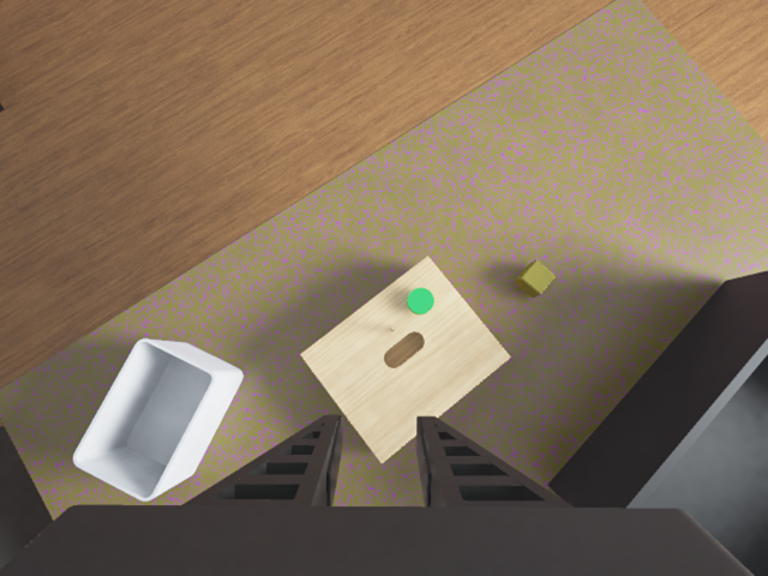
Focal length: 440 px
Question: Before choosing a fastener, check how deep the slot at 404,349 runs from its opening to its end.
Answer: Roughly 0.022 m

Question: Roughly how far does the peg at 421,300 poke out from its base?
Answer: Roughly 0.012 m

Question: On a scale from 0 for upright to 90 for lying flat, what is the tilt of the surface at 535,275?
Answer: Roughly 90 degrees

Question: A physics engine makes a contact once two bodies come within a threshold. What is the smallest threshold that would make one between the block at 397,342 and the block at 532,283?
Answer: Roughly 0.070 m

